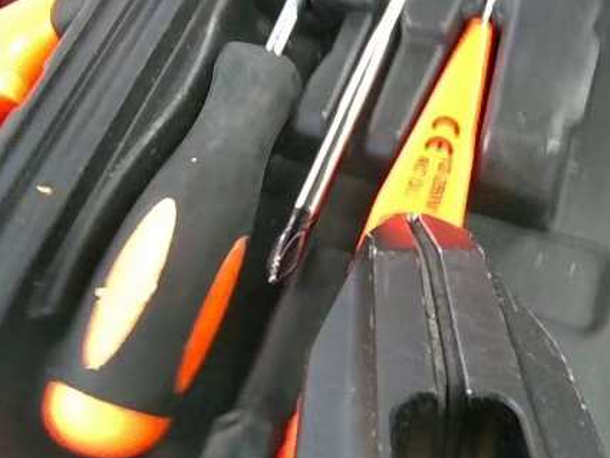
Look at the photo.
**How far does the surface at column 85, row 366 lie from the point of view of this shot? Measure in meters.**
It's roughly 0.101 m from the lens.

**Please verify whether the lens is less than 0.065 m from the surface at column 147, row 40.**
No

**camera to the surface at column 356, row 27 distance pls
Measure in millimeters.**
126 mm, roughly.

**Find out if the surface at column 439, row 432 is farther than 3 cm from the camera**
Yes

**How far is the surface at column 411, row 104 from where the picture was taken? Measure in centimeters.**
Depth: 11.7 cm.

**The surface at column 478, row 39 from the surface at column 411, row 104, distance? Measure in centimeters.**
About 2.1 cm apart.

